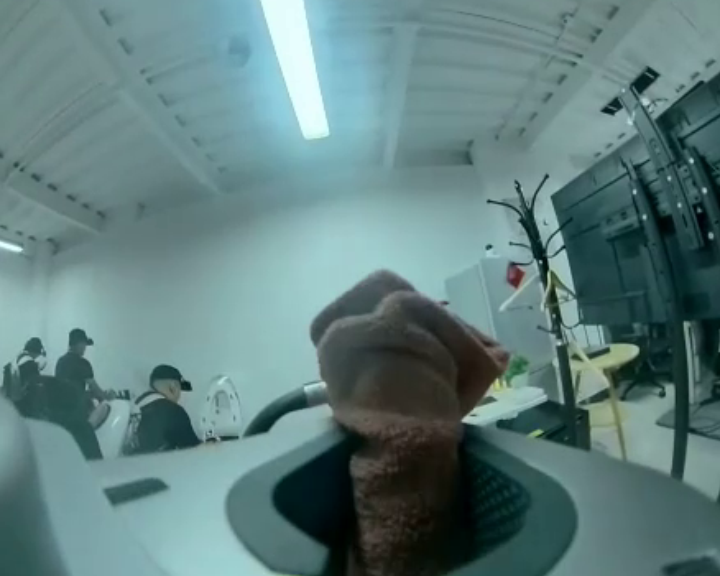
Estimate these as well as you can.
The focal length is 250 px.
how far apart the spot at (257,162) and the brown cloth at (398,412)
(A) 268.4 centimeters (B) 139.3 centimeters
A
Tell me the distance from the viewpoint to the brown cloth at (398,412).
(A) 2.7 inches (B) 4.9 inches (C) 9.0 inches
A
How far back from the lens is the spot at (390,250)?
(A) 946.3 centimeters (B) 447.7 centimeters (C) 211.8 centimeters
C
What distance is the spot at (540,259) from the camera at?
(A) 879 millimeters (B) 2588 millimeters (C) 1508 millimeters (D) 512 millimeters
A
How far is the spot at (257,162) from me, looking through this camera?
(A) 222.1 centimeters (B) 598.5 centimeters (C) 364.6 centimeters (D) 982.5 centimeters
A
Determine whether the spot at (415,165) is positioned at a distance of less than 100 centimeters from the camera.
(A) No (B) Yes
A
